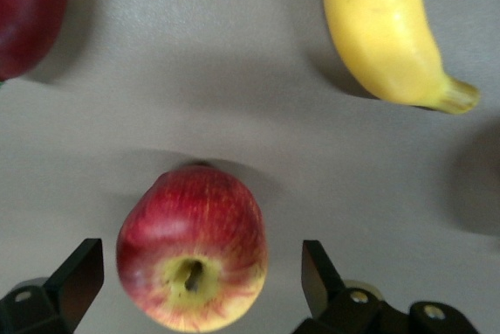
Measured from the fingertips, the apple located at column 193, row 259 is 1.9 cm away.
